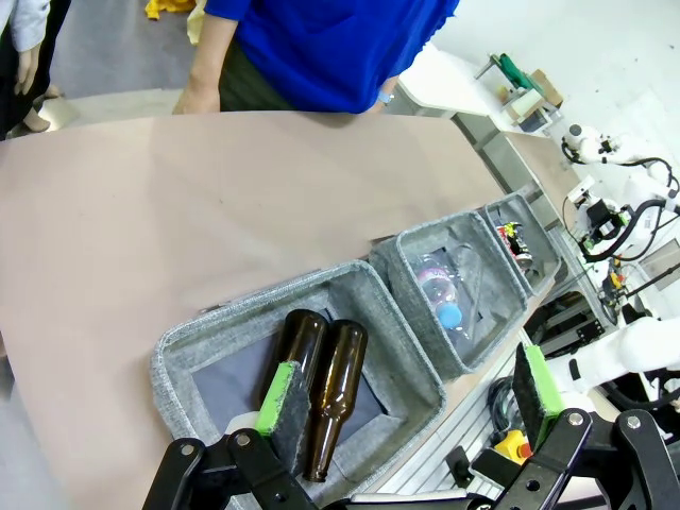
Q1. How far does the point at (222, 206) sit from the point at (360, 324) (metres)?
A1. approx. 0.24 metres

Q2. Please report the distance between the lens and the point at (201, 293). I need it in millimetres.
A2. approx. 431 millimetres

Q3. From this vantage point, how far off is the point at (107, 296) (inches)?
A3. approx. 14 inches

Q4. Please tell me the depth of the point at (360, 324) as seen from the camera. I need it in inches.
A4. approx. 18 inches

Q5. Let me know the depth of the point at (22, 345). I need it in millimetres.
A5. approx. 284 millimetres

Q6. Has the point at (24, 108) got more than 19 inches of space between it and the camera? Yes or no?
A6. yes

